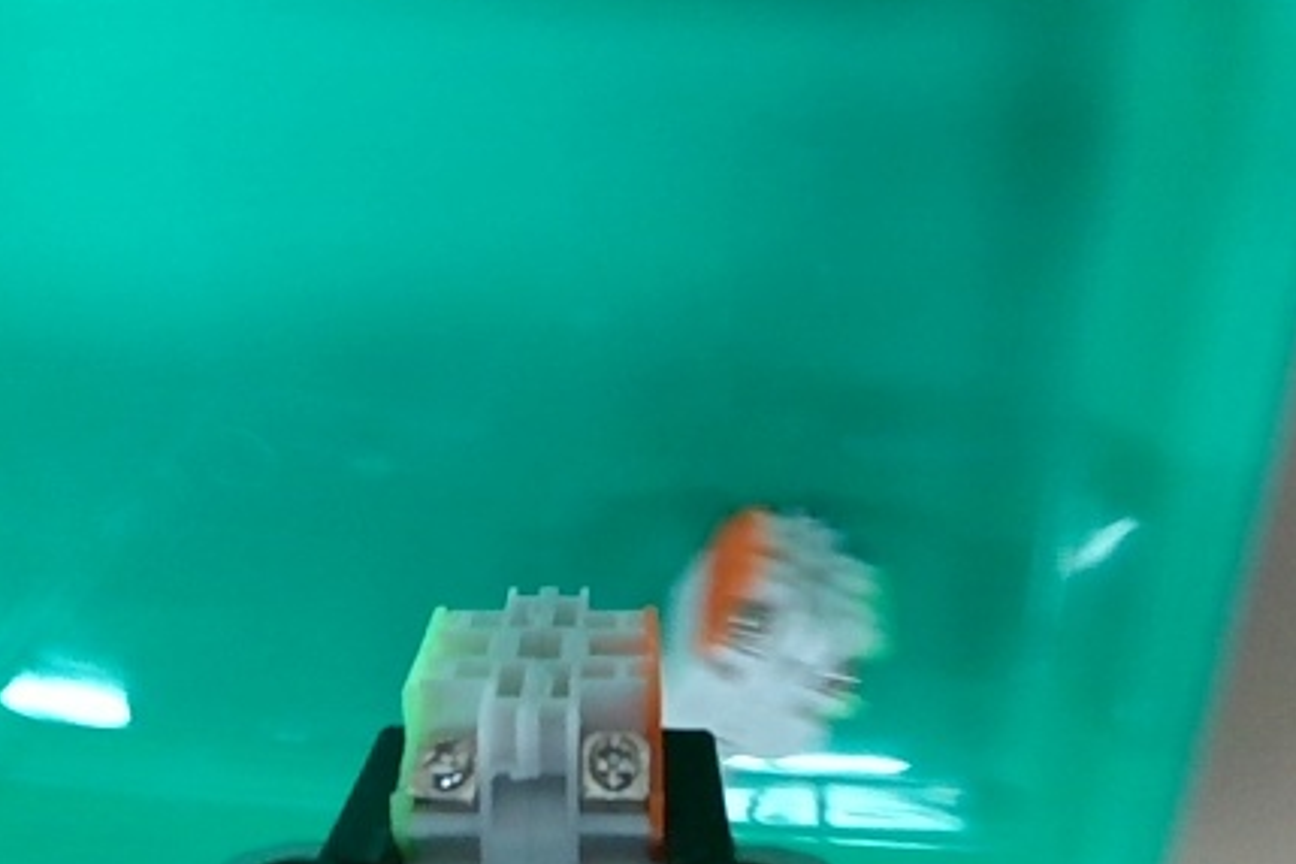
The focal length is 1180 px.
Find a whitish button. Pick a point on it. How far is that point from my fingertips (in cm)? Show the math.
Where the fingertips would meet: pixel (543, 797), depth ~ 16.4 cm
Whitish button: pixel (539, 714), depth ~ 13.0 cm
Forward = object depth - fingertip depth = 13.0 - 16.4 = -3.4 cm
Right of the fingertips ~ 0.2 cm
Down from the fingertips ~ -2.2 cm
Total distance = sqrt(forward**2 + right**2 + down**2) = sqrt((-3.4)**2 + 0.2**2 + (-2.2)**2) = 4.1 cm
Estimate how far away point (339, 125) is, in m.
0.218
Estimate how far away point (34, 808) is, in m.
0.321
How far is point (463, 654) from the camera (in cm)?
14.6
